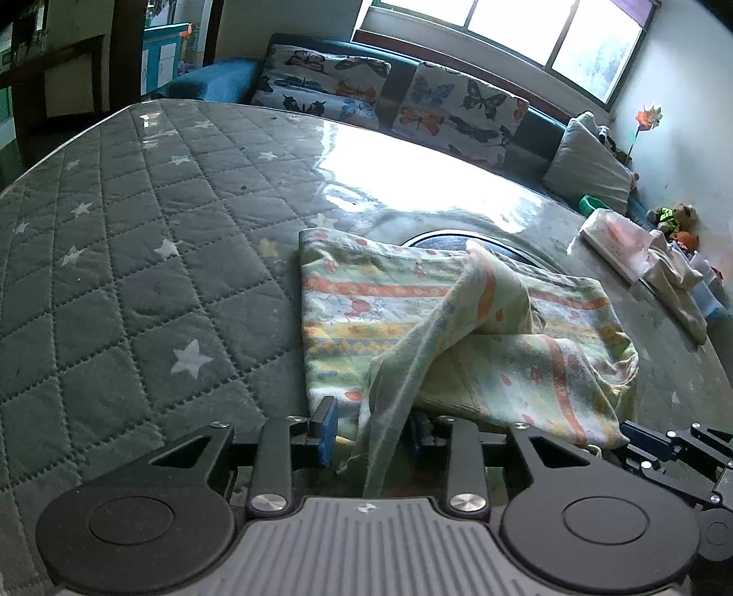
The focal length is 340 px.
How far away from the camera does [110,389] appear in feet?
0.476

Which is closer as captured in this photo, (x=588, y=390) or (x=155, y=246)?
(x=588, y=390)

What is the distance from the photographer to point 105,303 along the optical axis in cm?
17.5

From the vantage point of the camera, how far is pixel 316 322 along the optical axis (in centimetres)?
19.7

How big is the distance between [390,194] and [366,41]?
186.9 centimetres

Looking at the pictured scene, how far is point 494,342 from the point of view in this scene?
7.25 inches

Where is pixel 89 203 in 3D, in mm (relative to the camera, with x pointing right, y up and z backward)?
(-263, 113, -226)

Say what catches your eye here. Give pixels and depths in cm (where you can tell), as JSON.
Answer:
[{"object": "quilted table", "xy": [138, 257], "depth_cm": 20.5}, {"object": "patterned garment", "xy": [412, 317]}]

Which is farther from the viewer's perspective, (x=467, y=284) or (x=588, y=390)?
(x=588, y=390)

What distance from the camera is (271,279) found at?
226 mm

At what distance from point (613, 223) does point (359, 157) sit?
39.8 centimetres

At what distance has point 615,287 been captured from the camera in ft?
1.267

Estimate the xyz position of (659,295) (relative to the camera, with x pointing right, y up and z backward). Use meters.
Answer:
(0.508, 0.049, -0.432)

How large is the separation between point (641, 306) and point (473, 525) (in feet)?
1.668

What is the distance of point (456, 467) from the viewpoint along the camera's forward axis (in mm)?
73

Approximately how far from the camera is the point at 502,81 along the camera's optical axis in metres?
1.645

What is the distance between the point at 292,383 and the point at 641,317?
46.2cm

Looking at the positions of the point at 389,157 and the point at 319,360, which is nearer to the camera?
the point at 319,360
